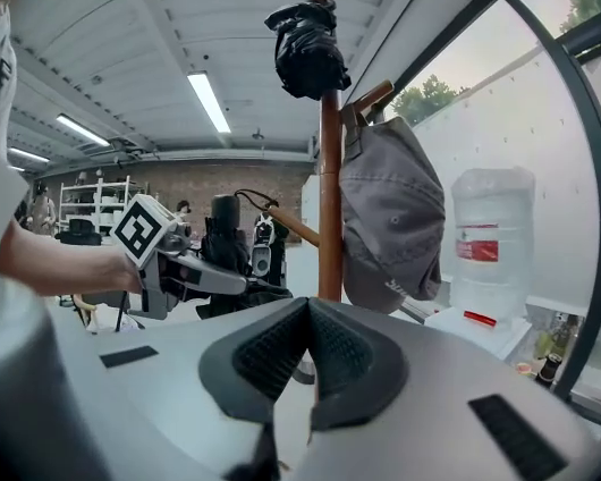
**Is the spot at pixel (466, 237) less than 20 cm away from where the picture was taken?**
No.

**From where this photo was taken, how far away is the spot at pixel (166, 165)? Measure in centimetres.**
Around 311.7 cm.

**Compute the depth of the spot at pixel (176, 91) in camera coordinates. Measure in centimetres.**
Around 151.4 cm.

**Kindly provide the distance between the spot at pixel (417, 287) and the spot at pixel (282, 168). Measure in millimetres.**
Around 3762 mm.

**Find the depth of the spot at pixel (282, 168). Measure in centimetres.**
Around 350.3 cm.

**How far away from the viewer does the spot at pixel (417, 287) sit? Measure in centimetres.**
Around 13.4 cm.

